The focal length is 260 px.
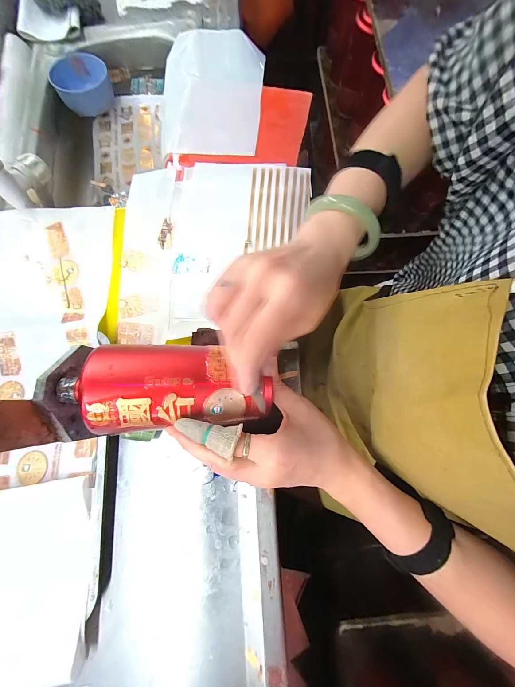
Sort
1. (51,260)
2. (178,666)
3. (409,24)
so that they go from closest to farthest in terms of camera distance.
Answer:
(178,666), (51,260), (409,24)

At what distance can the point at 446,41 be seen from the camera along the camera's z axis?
0.23 meters

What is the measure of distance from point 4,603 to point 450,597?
1.729 ft

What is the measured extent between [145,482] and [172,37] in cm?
83.1

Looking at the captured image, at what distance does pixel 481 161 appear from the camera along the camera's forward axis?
0.674 ft

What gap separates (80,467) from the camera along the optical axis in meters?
0.33

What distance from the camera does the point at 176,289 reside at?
383 mm

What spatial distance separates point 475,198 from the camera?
0.781ft

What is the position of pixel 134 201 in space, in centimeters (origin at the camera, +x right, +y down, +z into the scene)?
(-20.1, -23.3, 42.2)

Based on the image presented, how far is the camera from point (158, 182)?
0.43 metres

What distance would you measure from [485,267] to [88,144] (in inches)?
30.31

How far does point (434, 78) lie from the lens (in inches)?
8.54

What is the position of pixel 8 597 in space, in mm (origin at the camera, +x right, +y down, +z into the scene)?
(-331, 337, 342)

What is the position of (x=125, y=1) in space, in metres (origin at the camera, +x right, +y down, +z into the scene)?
(-0.287, -0.743, 0.561)

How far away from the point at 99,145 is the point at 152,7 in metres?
0.32

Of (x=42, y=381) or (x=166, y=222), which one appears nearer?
(x=42, y=381)

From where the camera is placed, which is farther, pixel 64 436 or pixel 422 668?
pixel 422 668

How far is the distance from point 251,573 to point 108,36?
99.5 centimetres

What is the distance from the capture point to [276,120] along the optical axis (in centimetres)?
43.9

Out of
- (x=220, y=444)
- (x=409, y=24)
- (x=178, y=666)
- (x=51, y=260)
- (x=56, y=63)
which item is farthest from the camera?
(x=56, y=63)

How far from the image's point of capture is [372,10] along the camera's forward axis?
47.5 cm

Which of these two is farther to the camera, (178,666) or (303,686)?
(303,686)

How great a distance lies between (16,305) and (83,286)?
0.331ft
